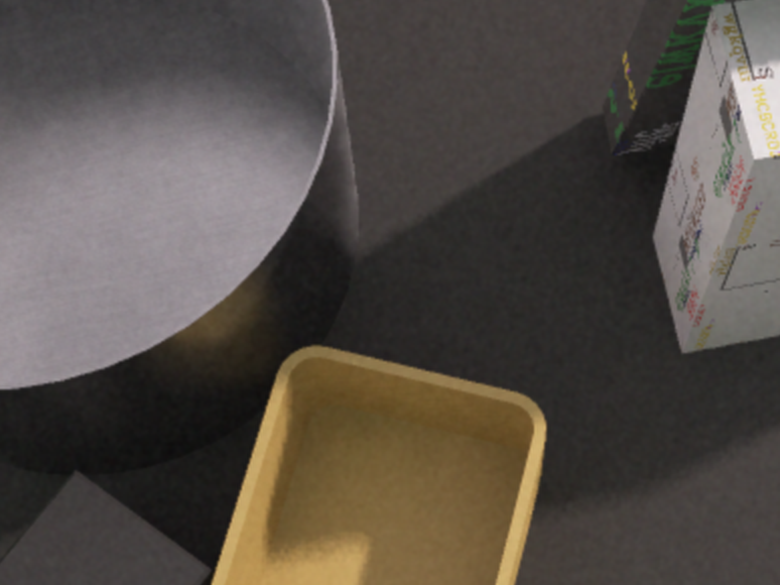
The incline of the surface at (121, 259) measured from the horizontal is 0 degrees.
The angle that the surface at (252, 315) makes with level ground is 88 degrees.
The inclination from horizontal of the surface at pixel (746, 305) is 90 degrees.
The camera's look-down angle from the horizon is 68 degrees.
